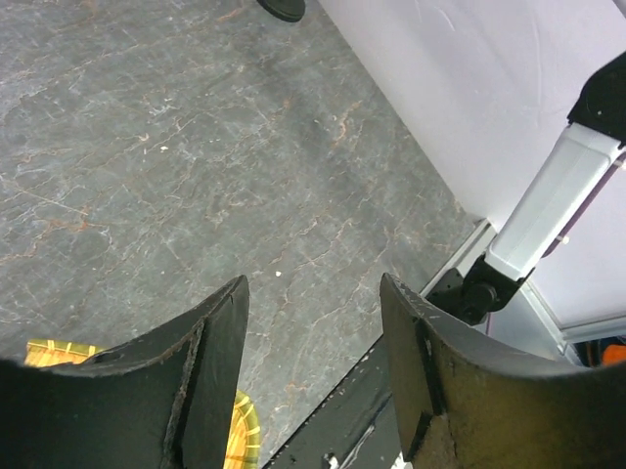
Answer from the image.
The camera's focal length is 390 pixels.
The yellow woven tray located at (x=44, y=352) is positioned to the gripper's left.
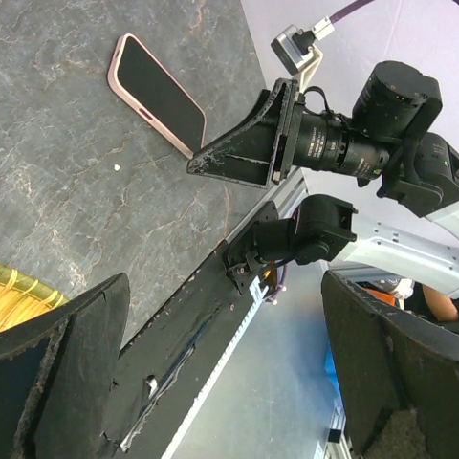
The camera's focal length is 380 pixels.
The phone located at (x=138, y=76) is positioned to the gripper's left.
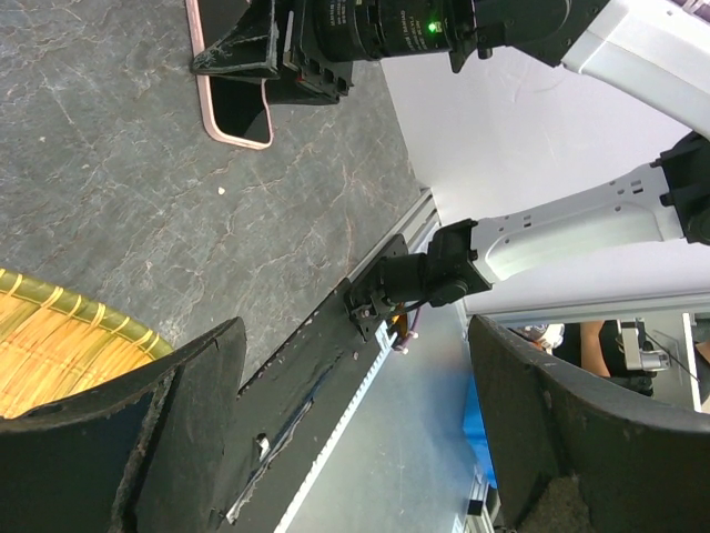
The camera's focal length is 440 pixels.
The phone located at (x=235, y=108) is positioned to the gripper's left.
